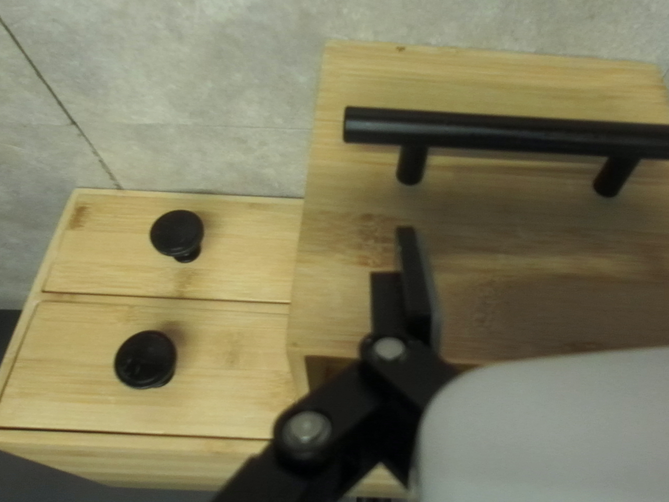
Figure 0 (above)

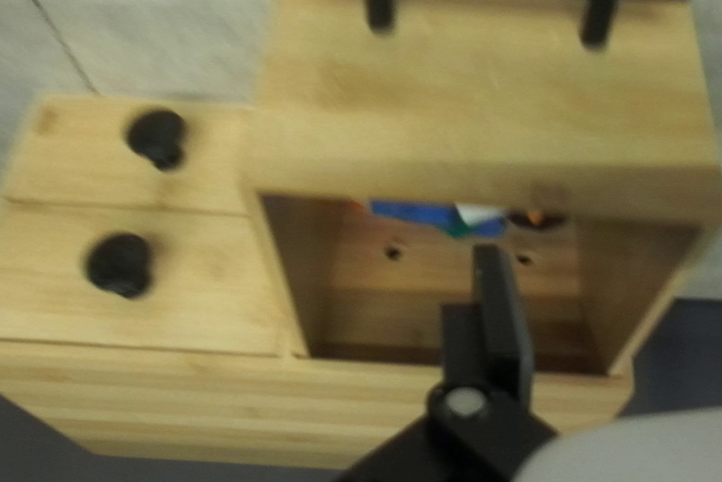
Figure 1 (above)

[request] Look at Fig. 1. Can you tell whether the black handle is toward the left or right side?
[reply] left
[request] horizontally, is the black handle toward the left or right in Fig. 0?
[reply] right
